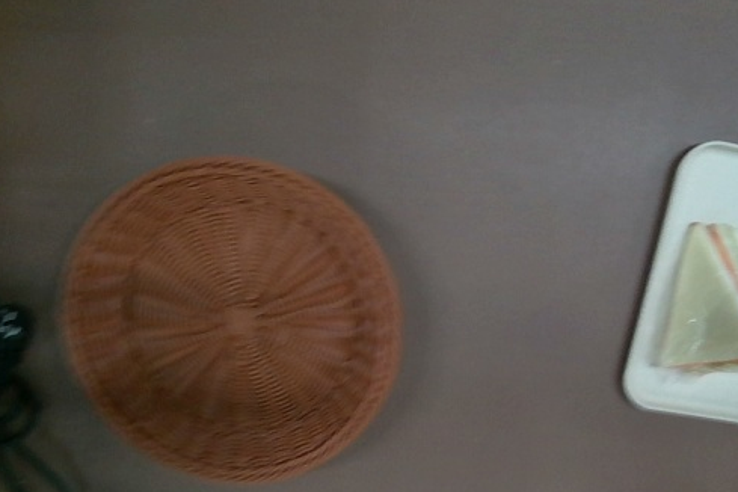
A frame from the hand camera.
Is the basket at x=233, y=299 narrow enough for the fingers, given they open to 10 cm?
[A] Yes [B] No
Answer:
B
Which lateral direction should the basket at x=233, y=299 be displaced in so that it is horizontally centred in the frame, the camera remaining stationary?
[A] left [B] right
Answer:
B
